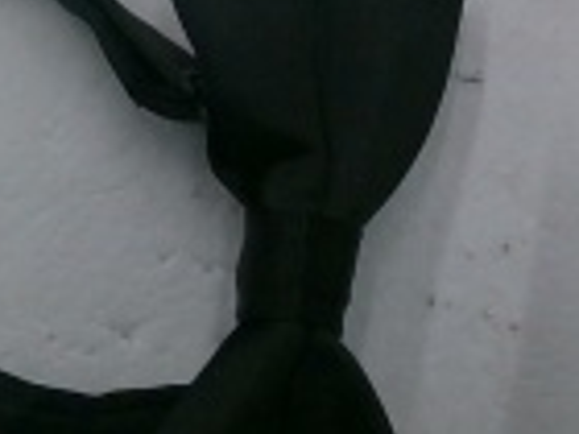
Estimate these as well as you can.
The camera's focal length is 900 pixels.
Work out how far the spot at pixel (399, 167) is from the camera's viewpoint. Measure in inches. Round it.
5

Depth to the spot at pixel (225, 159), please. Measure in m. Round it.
0.13

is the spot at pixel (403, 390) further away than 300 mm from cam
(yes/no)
No.

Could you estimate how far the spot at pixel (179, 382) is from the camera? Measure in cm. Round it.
14

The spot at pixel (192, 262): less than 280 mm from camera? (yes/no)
Yes.

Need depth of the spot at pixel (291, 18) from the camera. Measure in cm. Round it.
13

